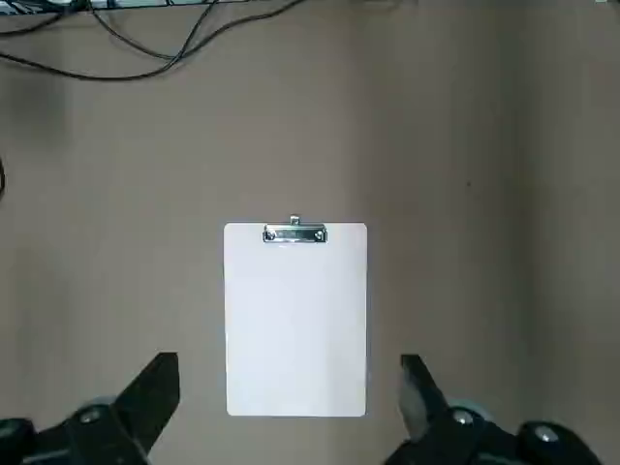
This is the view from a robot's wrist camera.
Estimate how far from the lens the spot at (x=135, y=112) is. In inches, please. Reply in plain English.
The distance from the camera to the spot at (x=135, y=112) is 23.0 inches.

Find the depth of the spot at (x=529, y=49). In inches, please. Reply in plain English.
The camera sees the spot at (x=529, y=49) at a depth of 22.4 inches.

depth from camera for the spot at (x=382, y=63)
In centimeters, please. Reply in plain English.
From the viewpoint of this photo, the spot at (x=382, y=63) is 57.4 centimeters away.

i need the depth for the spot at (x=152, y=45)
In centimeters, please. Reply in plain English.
Along the camera's viewing axis, the spot at (x=152, y=45) is 58.0 centimeters out.

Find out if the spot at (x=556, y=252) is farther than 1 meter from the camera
no

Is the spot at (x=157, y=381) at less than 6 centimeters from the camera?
no

